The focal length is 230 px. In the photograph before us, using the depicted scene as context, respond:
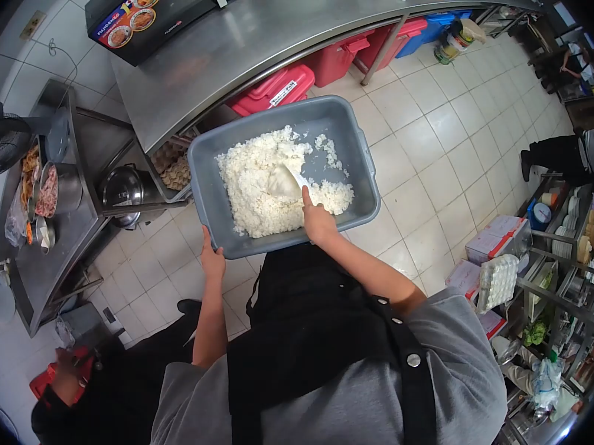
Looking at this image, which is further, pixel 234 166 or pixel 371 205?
pixel 234 166

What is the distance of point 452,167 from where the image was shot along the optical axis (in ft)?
4.234

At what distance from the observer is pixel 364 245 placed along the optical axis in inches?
55.64

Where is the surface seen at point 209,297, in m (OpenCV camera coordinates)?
(-0.196, 0.171, 0.469)

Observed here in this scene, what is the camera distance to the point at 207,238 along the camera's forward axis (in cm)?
59.0

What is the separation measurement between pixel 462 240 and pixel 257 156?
60.79 inches

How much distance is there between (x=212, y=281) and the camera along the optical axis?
19.60 inches

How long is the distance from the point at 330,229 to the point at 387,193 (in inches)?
39.52

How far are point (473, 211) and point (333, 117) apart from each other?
1.423m

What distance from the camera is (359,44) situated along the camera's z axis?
0.737 meters

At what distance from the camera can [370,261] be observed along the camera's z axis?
0.417 m

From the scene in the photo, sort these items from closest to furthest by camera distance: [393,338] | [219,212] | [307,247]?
[393,338]
[307,247]
[219,212]

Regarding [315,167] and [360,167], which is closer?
[360,167]

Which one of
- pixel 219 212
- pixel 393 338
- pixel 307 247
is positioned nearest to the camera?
pixel 393 338

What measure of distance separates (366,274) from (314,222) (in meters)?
0.165

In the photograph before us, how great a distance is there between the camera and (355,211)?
705mm

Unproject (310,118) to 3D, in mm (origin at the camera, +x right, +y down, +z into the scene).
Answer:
(44, -326, 666)

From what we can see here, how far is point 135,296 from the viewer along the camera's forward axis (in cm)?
147.9

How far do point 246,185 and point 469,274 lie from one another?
1.546 metres

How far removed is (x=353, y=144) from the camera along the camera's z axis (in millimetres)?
637

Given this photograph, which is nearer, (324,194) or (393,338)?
(393,338)

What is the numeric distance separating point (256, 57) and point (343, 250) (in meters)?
0.515

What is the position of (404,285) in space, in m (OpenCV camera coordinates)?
(0.189, 0.111, 0.358)
